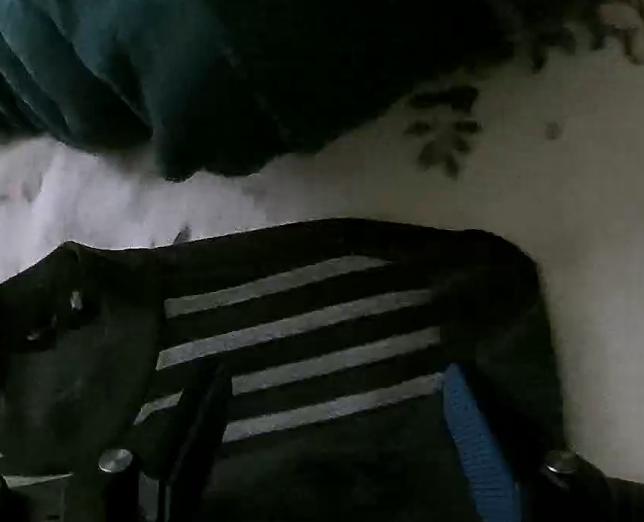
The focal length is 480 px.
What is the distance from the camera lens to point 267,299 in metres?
0.195

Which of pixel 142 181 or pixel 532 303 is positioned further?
pixel 142 181

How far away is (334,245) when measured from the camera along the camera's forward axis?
0.641 ft

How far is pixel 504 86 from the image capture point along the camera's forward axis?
0.688ft

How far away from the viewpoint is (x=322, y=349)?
184 millimetres

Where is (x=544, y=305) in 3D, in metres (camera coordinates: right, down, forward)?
(0.091, 0.019, 0.181)

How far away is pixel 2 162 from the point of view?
0.912 feet

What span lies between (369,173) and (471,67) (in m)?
0.077

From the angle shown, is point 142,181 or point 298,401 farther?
point 142,181

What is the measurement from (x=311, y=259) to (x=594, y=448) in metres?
0.147

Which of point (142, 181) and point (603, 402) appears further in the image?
point (142, 181)

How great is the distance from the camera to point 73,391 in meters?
0.216

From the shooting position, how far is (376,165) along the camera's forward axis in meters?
0.215

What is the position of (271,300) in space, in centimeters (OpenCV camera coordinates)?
(-2.1, 1.6, 19.5)

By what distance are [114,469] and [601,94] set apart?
24.8 centimetres

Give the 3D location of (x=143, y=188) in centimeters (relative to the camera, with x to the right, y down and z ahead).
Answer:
(-9.7, -3.9, 24.3)

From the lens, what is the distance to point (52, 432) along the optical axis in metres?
0.214

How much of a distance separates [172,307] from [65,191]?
0.398 feet

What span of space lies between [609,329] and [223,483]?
171 millimetres

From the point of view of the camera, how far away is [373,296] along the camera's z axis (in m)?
0.187

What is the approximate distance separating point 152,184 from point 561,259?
206 mm
